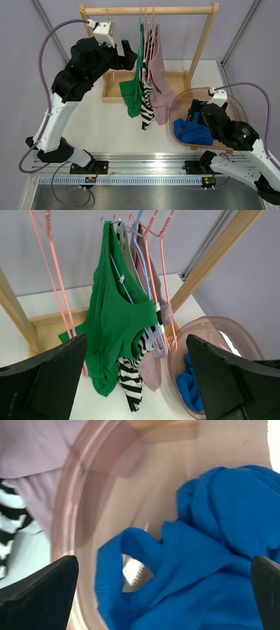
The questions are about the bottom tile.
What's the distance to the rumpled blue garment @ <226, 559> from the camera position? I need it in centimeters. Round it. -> 33 centimeters
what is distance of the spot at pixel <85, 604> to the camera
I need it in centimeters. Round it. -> 34 centimeters
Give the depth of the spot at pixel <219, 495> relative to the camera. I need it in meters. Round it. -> 0.35 meters
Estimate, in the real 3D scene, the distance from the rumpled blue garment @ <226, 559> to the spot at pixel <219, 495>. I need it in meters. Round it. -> 0.07 meters
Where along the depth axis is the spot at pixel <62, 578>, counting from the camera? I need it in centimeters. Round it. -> 13 centimeters
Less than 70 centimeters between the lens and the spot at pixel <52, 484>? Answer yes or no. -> Yes
